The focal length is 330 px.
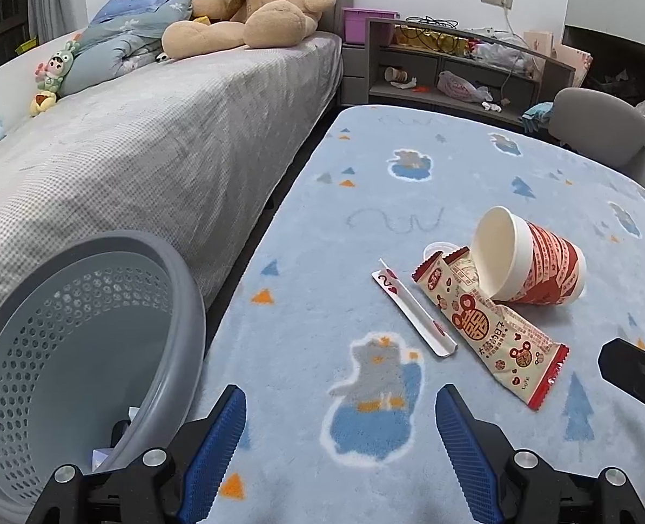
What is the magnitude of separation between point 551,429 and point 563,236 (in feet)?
0.763

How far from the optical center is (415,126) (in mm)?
491

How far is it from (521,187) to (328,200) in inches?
9.98

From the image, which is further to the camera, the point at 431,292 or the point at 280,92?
the point at 280,92

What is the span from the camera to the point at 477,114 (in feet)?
3.606

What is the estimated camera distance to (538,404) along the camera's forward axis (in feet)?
0.541

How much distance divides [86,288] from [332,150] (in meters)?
0.334

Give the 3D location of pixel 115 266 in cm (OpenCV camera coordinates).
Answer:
(-20.4, -0.4, 28.4)

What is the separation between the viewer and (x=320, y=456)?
15.7cm

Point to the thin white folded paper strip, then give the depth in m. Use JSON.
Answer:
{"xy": [415, 314], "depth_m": 0.221}

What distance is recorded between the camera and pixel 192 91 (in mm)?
536

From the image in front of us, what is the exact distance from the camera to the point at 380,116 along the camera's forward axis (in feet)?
1.705

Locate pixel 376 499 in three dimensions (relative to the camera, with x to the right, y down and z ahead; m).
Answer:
(0.027, 0.121, 0.137)

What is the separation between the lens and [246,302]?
0.236 m

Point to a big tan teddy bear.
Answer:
(258, 0)

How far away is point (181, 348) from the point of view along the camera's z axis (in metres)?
0.176

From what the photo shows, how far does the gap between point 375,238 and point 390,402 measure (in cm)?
14.8

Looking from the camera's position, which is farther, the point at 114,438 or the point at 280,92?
the point at 280,92

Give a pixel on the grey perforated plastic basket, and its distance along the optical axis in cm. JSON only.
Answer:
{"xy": [69, 335], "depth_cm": 29.1}

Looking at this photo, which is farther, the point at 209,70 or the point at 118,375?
the point at 209,70
